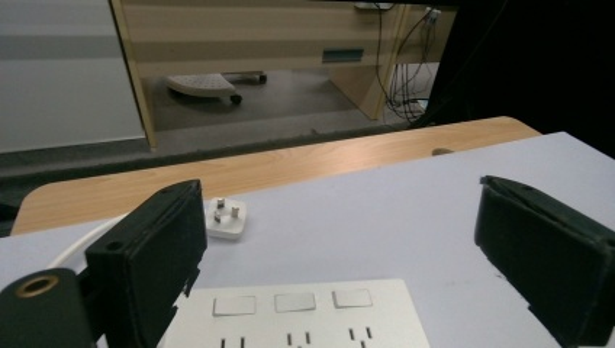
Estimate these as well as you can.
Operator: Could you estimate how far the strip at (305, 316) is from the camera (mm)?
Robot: About 228 mm.
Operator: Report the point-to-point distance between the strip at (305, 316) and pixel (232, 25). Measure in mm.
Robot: They're about 1248 mm apart.
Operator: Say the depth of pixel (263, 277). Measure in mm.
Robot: 278 mm from the camera.
